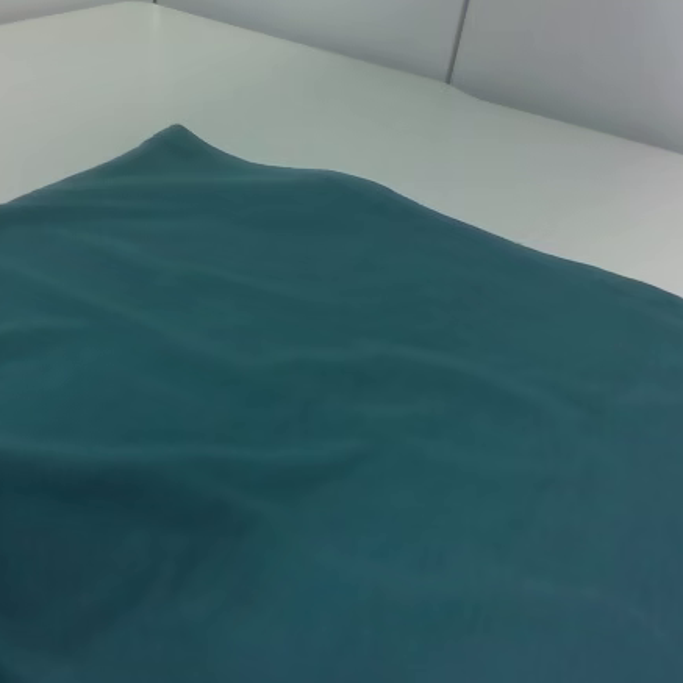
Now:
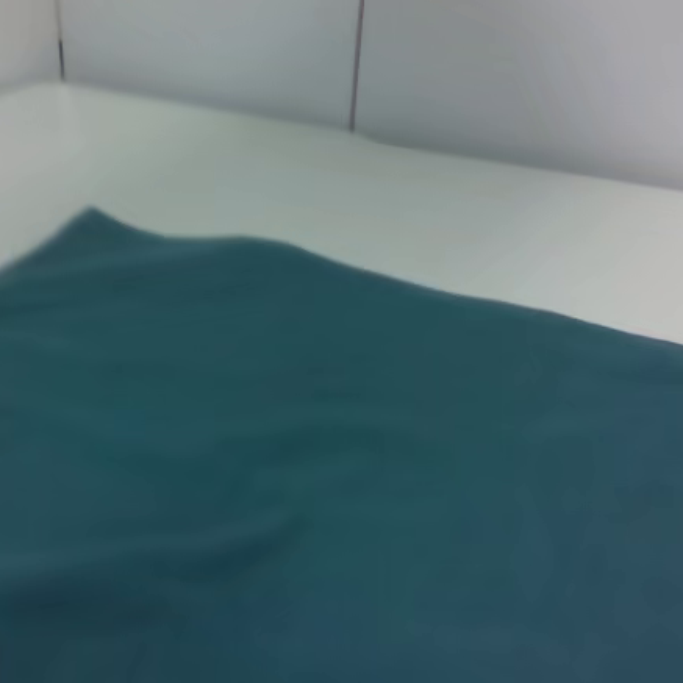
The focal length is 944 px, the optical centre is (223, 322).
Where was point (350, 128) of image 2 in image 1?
[447, 82]
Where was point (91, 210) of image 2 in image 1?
[178, 129]
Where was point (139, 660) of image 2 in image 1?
[197, 557]
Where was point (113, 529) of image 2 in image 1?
[178, 430]
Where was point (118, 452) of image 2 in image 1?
[188, 360]
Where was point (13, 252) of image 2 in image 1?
[95, 159]
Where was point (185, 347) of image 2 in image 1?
[262, 270]
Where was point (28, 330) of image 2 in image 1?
[106, 234]
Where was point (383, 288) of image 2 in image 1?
[471, 239]
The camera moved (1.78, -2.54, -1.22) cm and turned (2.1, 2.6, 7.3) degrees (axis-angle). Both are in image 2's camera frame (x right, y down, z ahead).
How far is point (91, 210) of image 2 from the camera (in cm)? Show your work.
Same point in image 1: (178, 129)
Lens distortion: small
Without the rotation = (178, 129) rotated by (-2.1, -2.6, -7.3) degrees = (114, 174)
Parallax in y = 174 - 210 = -36 px
Pixels from centre = 174 - 322 = -148 px
Depth = (focal length * move down - pixels from centre * move ahead) / parallax = (944 * (-2.54) - (-148) * (-1.22)) / (-36) = (-2397.76 - 180.56) / (-36) = -2578.32 / (-36) = 71.6 cm
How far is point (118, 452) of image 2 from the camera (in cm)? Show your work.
Same point in image 1: (188, 360)
Lens distortion: small
Without the rotation = (188, 360) rotated by (-2.1, -2.6, -7.3) degrees = (152, 402)
Parallax in y = 402 - 452 = -50 px
Pixels from centre = 402 - 322 = 80 px
Depth = (focal length * move down - pixels from centre * move ahead) / parallax = (944 * (-2.54) - 80 * (-1.22)) / (-50) = (-2397.76 - (-97.6)) / (-50) = -2300.16 / (-50) = 46.0 cm
